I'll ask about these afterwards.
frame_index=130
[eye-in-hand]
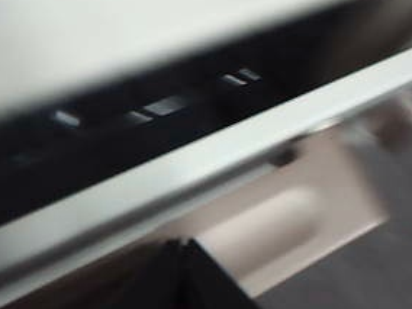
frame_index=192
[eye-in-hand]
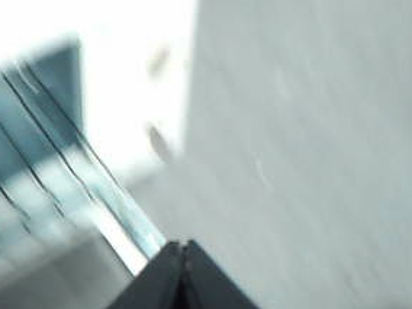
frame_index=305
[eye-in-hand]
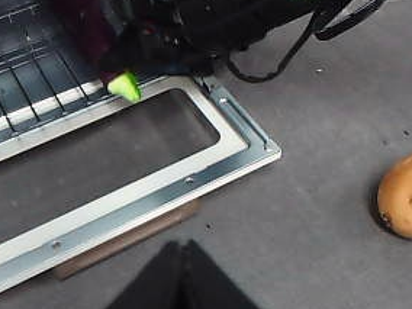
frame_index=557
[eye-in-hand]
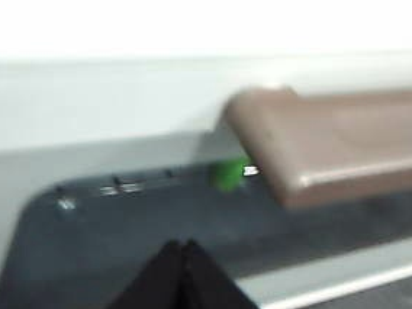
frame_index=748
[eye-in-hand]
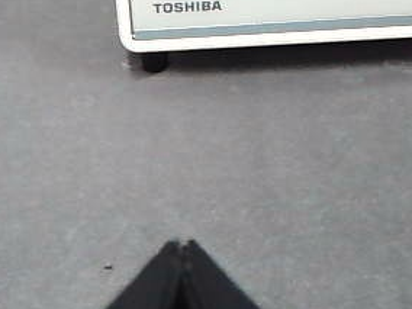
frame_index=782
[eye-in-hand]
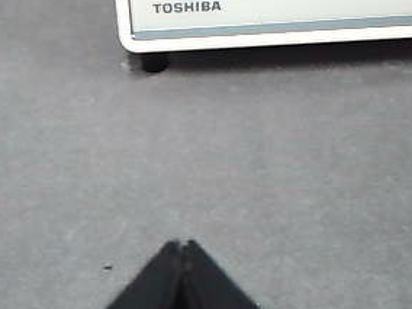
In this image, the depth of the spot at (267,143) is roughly 0.37 m.
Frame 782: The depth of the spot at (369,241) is 0.30 m.
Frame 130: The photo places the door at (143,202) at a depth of 0.12 m.
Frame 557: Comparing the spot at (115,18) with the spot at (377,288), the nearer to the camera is the spot at (115,18).
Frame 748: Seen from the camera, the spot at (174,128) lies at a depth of 0.38 m.
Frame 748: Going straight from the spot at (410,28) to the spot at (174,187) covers 0.19 m.
